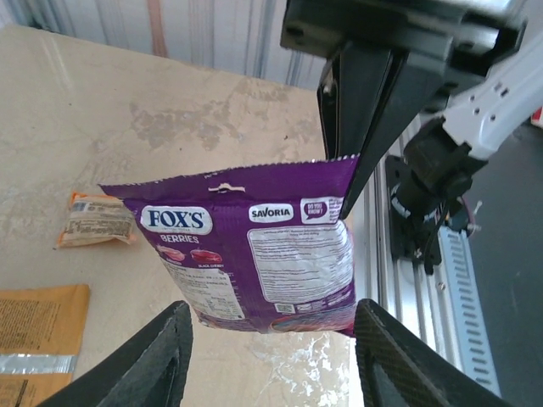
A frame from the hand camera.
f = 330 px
- How far away from the viewer does the purple packet near (254, 246) sit? Answer in inches.
= 6.8
- camera to the small orange packet near (95, 219) distance pls
Answer in inches.
= 15.9
- does pixel (31, 214) sit closer to the lens than pixel (380, 80) does
Yes or no?
= no
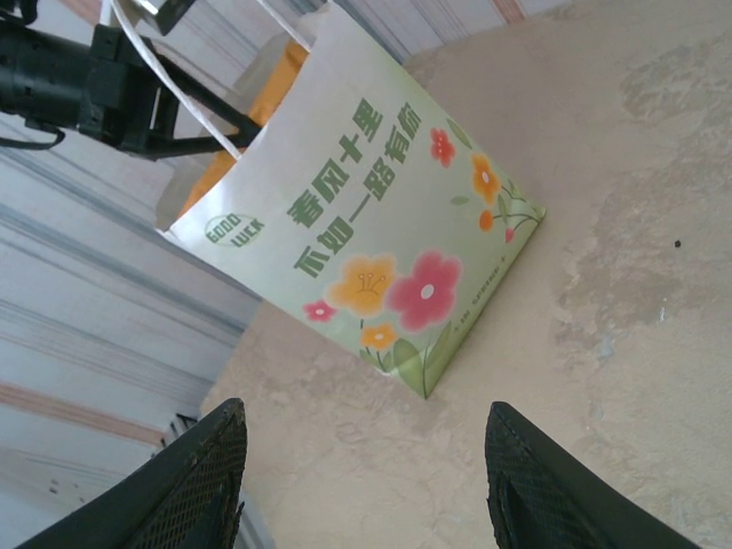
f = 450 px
- How far away from the viewer does the thin handles near (173, 86) sit? Answer in inches.
= 10.9
- camera to pixel (665, 495) distance pls
Answer in inches.
= 10.0
- does pixel (582, 257) sit closer to the lens than pixel (397, 181) does
Yes or no?
= no
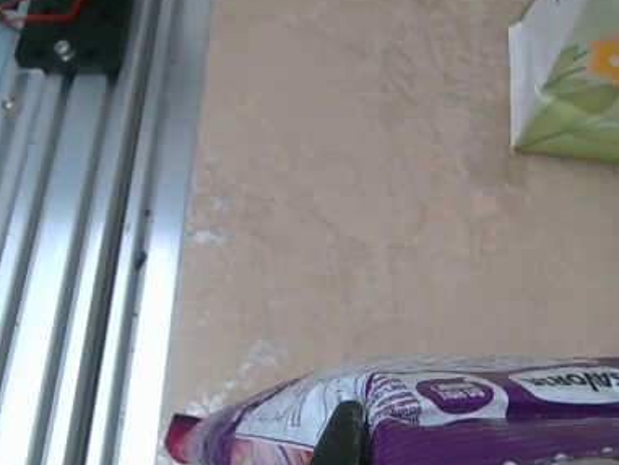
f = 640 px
- How far away from the viewer does pixel (483, 59) sit? Answer in inches.
= 17.3
- camera to pixel (135, 122) distance pls
Answer in inches.
= 17.2
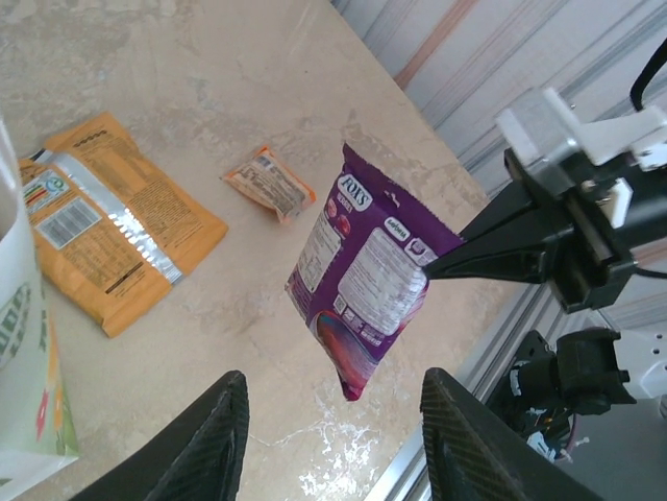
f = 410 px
- How far away from the viewer does pixel (412, 204) sit? Answer in inches.
= 10.6
- camera to pixel (327, 431) distance pls
Answer in inches.
= 16.3
